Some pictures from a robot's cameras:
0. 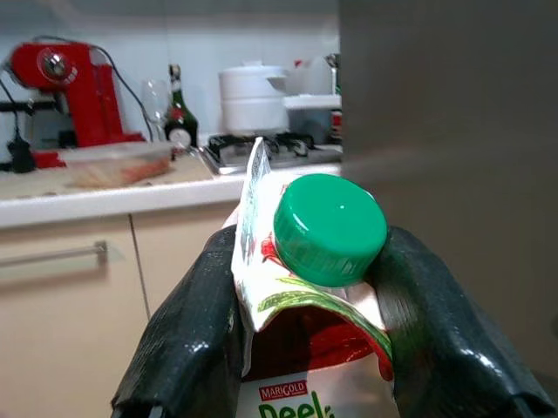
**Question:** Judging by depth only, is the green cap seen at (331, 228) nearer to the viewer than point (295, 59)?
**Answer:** yes

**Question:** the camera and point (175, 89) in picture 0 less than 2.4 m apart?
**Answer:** yes

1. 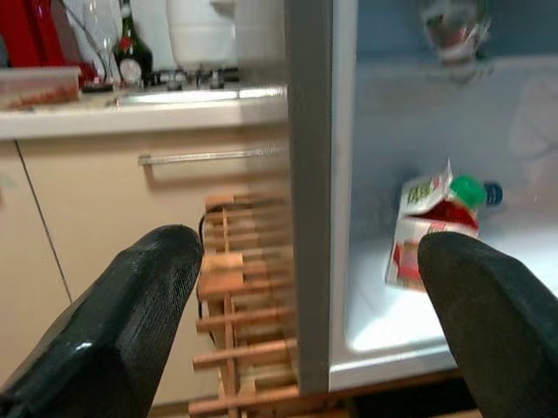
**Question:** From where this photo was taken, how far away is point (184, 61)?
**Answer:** Somewhere near 0.877 m.

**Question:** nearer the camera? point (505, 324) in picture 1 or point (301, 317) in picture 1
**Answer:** Point (505, 324) in picture 1 is in front.

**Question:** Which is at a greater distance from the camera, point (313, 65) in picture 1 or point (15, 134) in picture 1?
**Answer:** Point (15, 134) in picture 1 sits farther back.

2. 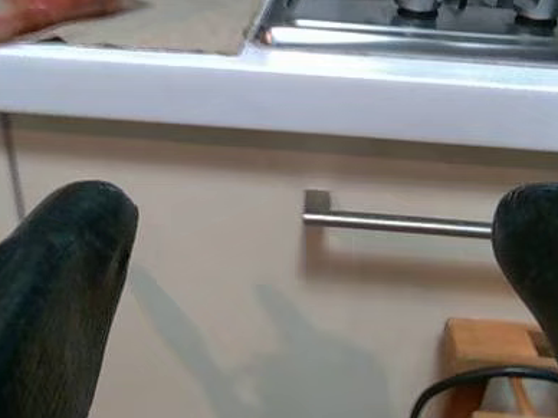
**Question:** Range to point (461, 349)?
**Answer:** It's roughly 0.380 m from the lens.

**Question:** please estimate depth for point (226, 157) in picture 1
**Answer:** It's roughly 0.628 m from the lens.

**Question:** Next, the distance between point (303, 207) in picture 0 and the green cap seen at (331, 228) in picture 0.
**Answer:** Straight line: 0.008 m.

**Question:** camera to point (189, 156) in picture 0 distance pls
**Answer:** Approximately 0.921 m.

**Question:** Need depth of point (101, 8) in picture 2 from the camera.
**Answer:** 0.408 m.

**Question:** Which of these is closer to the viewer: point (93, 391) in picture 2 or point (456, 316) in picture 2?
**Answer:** Point (93, 391) in picture 2 is nearer the lens.

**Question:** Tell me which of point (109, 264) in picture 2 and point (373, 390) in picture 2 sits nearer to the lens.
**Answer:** Point (109, 264) in picture 2 is closer.

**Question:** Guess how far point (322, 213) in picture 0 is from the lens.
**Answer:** 0.082 m or so.

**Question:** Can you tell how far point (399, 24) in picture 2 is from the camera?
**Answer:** Close to 0.364 m.

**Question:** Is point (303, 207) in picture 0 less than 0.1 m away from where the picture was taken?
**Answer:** yes

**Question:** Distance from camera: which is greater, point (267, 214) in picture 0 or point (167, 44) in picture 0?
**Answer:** I'd go with point (167, 44) in picture 0.

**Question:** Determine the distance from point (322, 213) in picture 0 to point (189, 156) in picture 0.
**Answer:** roughly 0.887 m

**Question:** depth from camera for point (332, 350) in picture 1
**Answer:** 0.254 m or so.

